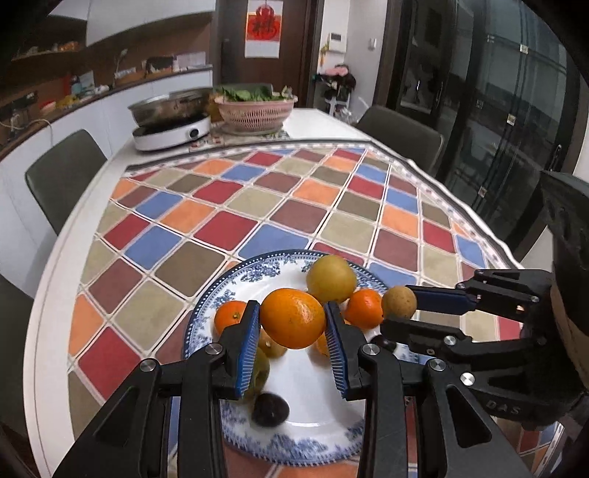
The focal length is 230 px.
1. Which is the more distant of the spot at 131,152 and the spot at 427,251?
The spot at 131,152.
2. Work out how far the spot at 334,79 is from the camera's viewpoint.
1.53 meters.
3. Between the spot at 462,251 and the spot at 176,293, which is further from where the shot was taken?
The spot at 462,251.
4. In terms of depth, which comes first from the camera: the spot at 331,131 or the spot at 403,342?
The spot at 403,342.
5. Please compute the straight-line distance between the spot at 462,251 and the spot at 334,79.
1.92 meters.
